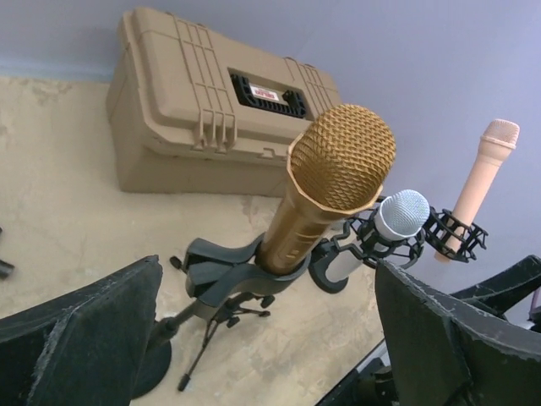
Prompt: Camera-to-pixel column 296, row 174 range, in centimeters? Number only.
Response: 17.0

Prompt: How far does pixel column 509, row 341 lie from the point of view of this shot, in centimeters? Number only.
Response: 6.8

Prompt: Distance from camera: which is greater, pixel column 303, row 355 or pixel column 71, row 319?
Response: pixel column 303, row 355

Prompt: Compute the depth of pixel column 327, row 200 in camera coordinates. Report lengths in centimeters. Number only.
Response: 16.7

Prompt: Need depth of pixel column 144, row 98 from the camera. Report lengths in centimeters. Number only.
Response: 48.6

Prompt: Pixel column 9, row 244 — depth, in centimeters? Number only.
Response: 48.5

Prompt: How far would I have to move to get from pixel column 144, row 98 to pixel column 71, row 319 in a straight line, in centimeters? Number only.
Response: 44.8

